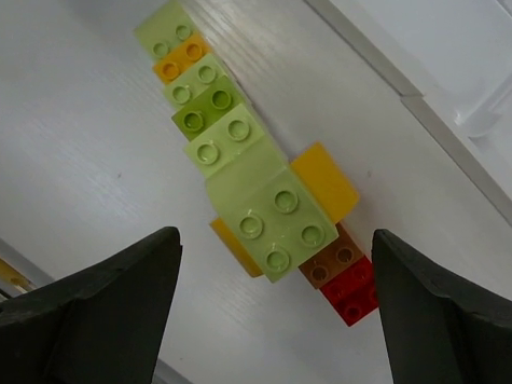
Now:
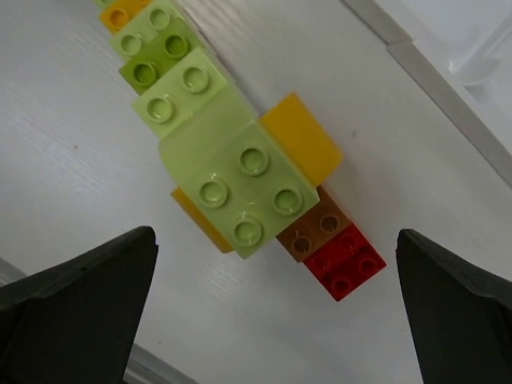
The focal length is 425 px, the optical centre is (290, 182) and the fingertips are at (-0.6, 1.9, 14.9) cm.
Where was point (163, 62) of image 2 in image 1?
[209, 112]
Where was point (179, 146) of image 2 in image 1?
[222, 185]
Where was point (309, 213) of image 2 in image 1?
[329, 246]
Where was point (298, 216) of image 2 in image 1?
[320, 248]
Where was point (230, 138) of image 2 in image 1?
[266, 181]
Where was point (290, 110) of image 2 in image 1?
[316, 158]
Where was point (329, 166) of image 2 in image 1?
[347, 206]
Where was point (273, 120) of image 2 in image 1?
[302, 166]
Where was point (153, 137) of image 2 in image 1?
[198, 175]
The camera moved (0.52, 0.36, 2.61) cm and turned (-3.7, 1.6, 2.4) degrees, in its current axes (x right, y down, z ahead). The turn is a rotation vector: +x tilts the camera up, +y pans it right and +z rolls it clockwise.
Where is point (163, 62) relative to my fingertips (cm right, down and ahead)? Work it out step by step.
Same point in image 1: (209, 112)
Lens distortion: small
Without the rotation = (209, 112) rotated by (3.7, -1.6, -2.4) degrees = (192, 87)
Disparity in x = 192 − 163 = 29 px
Pixels from centre = 192 − 290 = -98 px
Depth = (focal length × move right − pixels from centre × move ahead) / disparity = (425 × 0.52 − (-98) × 2.61) / 29 = (221 − (-255.78)) / 29 = 476.78 / 29 = 16.4 cm
Right of the camera = (x − centre x) × depth / focal length = (163 − 290) × 16.4 / 425 = -4.9 cm
Down from the camera = (y − centre y) × depth / focal length = (62 − 182) × 16.4 / 425 = -4.6 cm
Offset = (right, down, depth) − fingertips = (-4.9, -4.6, 16.4) − (-0.6, 1.9, 14.9) = (-4.3, -6.5, 1.5) cm
Is that point where the fingertips would close? no
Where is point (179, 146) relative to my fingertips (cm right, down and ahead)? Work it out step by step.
Same point in image 1: (222, 185)
Lens distortion: small
Without the rotation = (222, 185) rotated by (3.7, -1.6, -2.4) degrees = (209, 161)
Disparity in x = 209 − 179 = 30 px
Pixels from centre = 209 − 290 = -81 px
Depth = (focal length × move right − pixels from centre × move ahead) / disparity = (425 × 0.52 − (-81) × 2.61) / 30 = (221 − (-211.41)) / 30 = 432.41 / 30 = 14.4 cm
Right of the camera = (x − centre x) × depth / focal length = (179 − 290) × 14.4 / 425 = -3.8 cm
Down from the camera = (y − centre y) × depth / focal length = (146 − 182) × 14.4 / 425 = -1.2 cm
Offset = (right, down, depth) − fingertips = (-3.8, -1.2, 14.4) − (-0.6, 1.9, 14.9) = (-3.2, -3.1, -0.5) cm
Is that point where the fingertips would close? no
